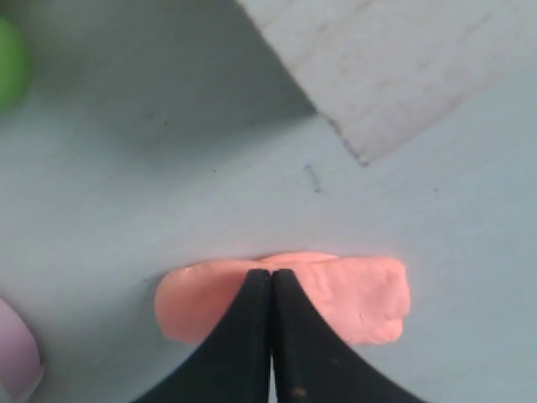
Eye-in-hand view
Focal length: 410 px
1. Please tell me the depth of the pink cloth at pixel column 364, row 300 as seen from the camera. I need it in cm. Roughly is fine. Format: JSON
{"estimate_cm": 13}
